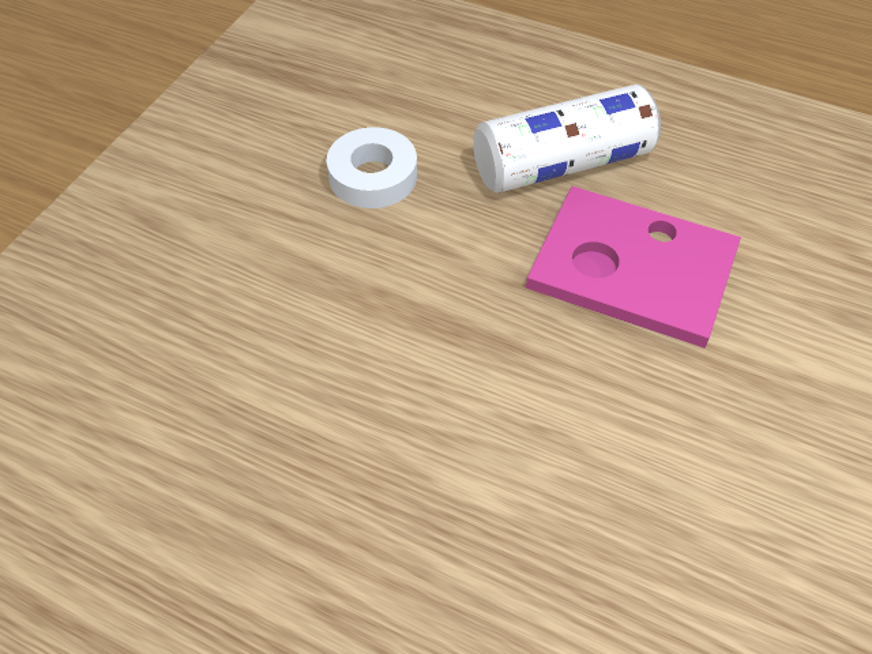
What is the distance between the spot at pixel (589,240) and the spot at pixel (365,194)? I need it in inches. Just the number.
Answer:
6.5
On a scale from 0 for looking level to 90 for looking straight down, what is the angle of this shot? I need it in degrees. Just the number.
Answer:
54
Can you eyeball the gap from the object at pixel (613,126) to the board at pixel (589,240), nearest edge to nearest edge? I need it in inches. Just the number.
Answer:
0.4
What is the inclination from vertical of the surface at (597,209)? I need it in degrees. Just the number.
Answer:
90
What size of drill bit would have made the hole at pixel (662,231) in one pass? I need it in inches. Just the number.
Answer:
0.8
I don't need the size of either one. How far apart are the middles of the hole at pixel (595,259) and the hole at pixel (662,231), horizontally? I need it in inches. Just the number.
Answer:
2.3
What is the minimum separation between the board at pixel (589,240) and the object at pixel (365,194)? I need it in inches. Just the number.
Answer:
4.4
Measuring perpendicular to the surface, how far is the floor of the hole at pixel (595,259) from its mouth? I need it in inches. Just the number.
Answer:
0.4
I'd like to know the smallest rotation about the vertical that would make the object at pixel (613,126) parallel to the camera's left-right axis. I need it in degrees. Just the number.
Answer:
20
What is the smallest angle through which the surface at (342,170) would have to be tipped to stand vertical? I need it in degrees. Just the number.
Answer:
90
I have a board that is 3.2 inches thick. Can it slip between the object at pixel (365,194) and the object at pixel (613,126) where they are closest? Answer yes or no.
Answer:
no
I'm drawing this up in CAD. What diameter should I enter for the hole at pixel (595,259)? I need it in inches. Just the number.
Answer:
1.3
